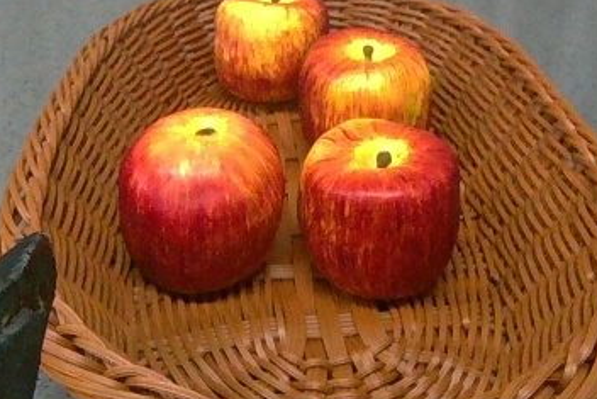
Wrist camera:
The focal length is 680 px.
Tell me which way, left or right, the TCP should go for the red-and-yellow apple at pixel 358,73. right
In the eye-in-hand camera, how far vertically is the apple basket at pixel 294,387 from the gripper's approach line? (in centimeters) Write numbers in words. down fourteen centimetres
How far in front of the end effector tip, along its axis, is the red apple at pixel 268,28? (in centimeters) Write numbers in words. twenty-seven centimetres
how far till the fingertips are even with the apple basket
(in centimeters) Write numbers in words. eight centimetres
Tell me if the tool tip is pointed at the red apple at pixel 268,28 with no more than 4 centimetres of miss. no
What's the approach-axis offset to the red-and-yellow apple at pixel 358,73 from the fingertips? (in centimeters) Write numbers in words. twenty-one centimetres
